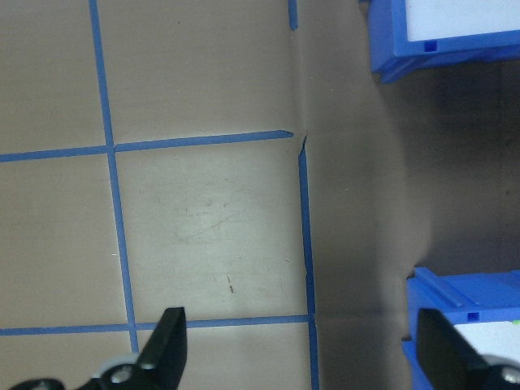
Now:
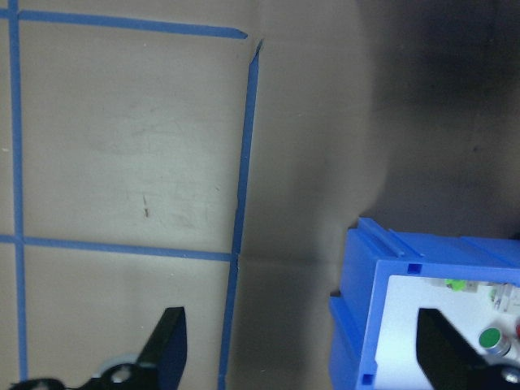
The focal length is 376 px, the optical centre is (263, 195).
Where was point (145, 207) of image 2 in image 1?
[230, 285]
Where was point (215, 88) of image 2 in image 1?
[274, 180]
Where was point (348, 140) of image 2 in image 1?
[392, 203]
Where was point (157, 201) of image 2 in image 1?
[238, 279]
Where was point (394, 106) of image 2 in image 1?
[426, 168]
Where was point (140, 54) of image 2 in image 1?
[210, 163]
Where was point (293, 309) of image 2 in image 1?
[370, 357]
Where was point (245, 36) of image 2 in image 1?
[292, 134]
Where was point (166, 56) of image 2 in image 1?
[231, 162]
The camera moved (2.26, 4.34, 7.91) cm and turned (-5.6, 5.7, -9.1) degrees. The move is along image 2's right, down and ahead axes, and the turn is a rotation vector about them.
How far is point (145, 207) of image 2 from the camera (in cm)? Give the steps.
In image 1: (230, 285)
Lens distortion: small
Corrected for the turn = (230, 285) rotated by (5.6, -5.7, 9.1) degrees = (182, 239)
Shift in x = 182 − 145 = 37 px
Pixels from centre = 182 − 263 = -81 px
Depth = (focal length × move right − pixels from centre × move ahead) / shift = (376 × 2.26 − (-81) × 7.91) / 37 = (849.76 − (-640.71)) / 37 = 1490.47 / 37 = 40.3 cm
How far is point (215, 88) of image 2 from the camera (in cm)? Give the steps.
In image 1: (274, 180)
Lens distortion: small
Corrected for the turn = (274, 180) rotated by (5.6, -5.7, 9.1) degrees = (242, 142)
Shift in y = 142 − 88 = 54 px
Pixels from centre = 142 − 195 = -53 px
Depth = (focal length × move down − pixels from centre × move ahead) / shift = (376 × 4.34 − (-53) × 7.91) / 54 = (1631.84 − (-419.23)) / 54 = 2051.07 / 54 = 38.0 cm
